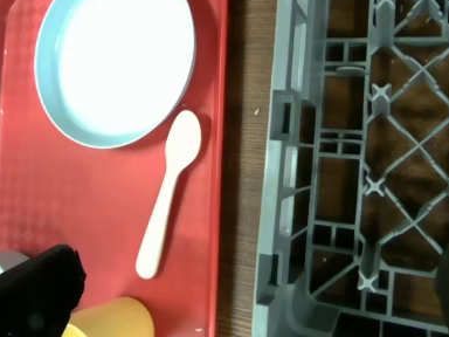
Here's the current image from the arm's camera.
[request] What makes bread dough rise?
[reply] Yeast
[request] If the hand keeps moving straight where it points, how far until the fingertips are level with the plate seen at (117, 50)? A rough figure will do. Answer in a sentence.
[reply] In the gripper's forward direction, the gap from the tips to the plate seen at (117, 50) measures 31 cm.
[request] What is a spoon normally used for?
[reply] It is used for scooping, stirring or eating food.
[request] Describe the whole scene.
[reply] A red tray on the left holds a round pale-blue dish with a white inside, a cream-colored spoon and a yellow object at the bottom edge. To the right, past a strip of brown wood-look surface, is a gray plastic rack with an open lattice. A dark gripper finger shows at the lower left.
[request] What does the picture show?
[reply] It shows a red tray with a dish and a spoon on it, next to a gray plastic rack, seen from above.
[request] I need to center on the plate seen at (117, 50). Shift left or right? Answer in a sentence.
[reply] With the gripper as reference, the plate seen at (117, 50) sits to the left.
